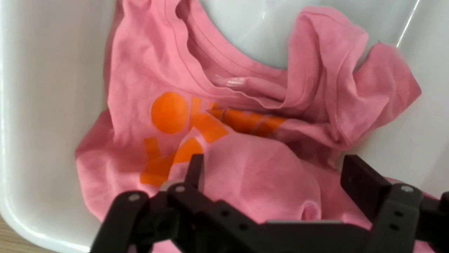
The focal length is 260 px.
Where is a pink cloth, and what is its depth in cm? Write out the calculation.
Position in the image: (180, 76)
Edge pixels: (108, 108), (396, 117)
Span in the image = sqrt((396 - 108)^2 + (117 - 108)^2) = 288 px
Actual span ≈ 20.9 cm
Distance from the camera = focal length * actual span / span in the image = 260 * 20.9 / 288 = 18.9 cm
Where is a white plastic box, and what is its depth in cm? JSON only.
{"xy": [53, 30], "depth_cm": 14.8}
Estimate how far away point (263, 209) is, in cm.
16.9
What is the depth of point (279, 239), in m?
0.078
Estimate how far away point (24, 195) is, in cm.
16.3
